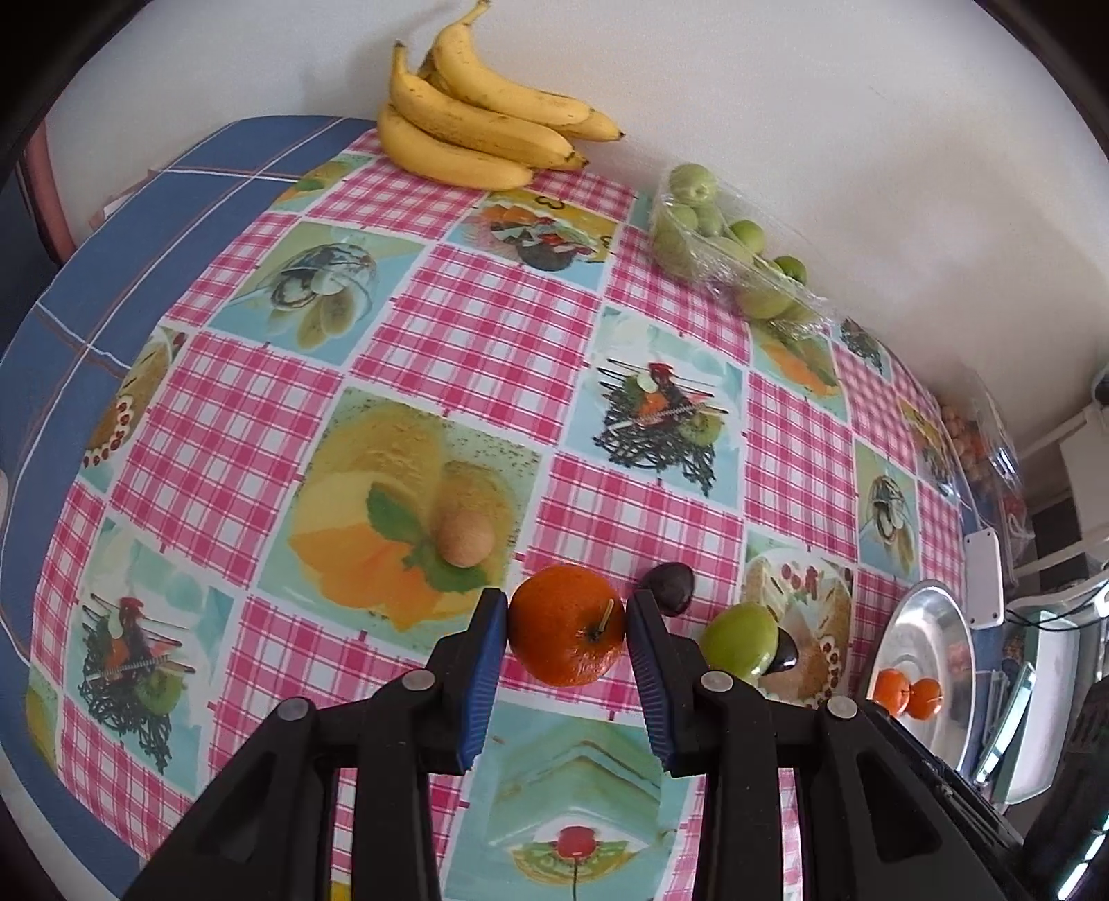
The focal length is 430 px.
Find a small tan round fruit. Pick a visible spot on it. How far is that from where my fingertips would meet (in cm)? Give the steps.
Where the fingertips would meet: pixel (561, 599), depth ≈ 13.1 cm
Small tan round fruit: pixel (464, 539), depth ≈ 17.4 cm
Ahead = object depth − fingertip depth = 17.4 − 13.1 = 4.3 cm
Right of the fingertips ≈ -4.1 cm
Down from the fingertips ≈ -1.3 cm
Distance = √(ahead² + right² + down²) = √(4.3² + (-4.1)² + (-1.3)²) = 6.1 cm
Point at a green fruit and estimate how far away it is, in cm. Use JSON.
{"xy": [741, 640], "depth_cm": 18.1}
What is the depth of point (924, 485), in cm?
33.2
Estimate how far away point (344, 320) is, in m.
0.213
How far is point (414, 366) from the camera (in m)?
0.216
